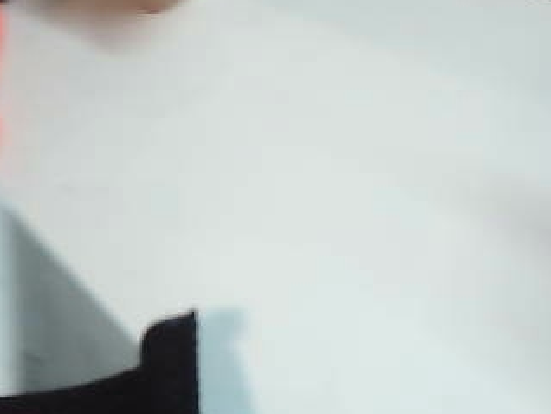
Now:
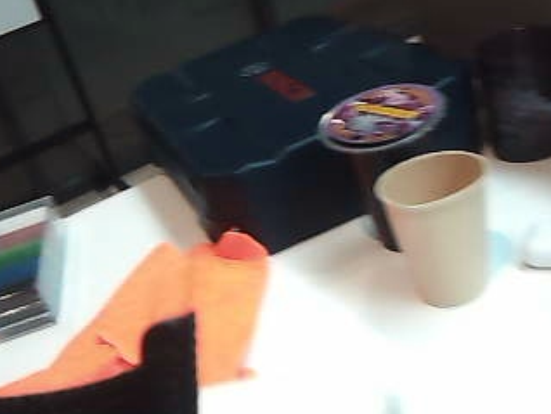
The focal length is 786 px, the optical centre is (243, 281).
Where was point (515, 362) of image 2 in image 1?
[220, 46]
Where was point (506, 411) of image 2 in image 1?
[212, 90]
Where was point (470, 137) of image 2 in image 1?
out of view
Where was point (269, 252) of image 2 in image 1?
out of view
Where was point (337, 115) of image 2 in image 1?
out of view
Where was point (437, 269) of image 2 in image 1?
out of view
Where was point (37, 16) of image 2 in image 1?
out of view
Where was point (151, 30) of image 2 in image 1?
out of view
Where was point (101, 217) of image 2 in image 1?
out of view
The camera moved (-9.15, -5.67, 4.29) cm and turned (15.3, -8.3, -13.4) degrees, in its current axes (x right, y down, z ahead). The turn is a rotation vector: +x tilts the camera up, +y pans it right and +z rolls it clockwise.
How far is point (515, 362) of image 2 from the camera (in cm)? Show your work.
In image 1: (220, 46)
Lens distortion: small
Corrected for the turn = (220, 46) rotated by (-15.3, 8.3, 13.4) degrees = (362, 274)
Shift in x = 362 − 515 = -153 px
Pixels from centre = 362 − 243 = 119 px
Depth = (focal length × move right − pixels from centre × move ahead) / shift = (786 × (-9.15) − 119 × 4.29) / (-153) = (-7191.9 − 510.51) / (-153) = -7702.41 / (-153) = 50.3 cm
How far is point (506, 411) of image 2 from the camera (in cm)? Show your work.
In image 1: (212, 90)
Lens distortion: small
Corrected for the turn = (212, 90) rotated by (-15.3, 8.3, 13.4) degrees = (345, 313)
Shift in x = 345 − 506 = -161 px
Pixels from centre = 345 − 243 = 102 px
Depth = (focal length × move right − pixels from centre × move ahead) / shift = (786 × (-9.15) − 102 × 4.29) / (-161) = (-7191.9 − 437.58) / (-161) = -7629.48 / (-161) = 47.4 cm
